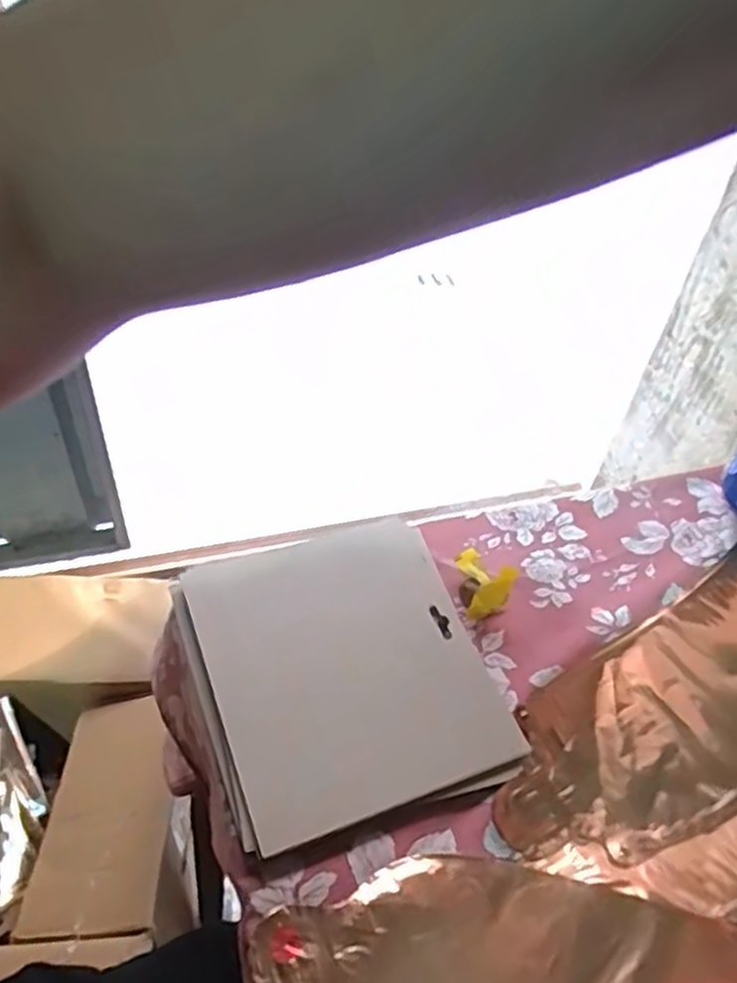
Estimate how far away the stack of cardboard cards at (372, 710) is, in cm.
47.1
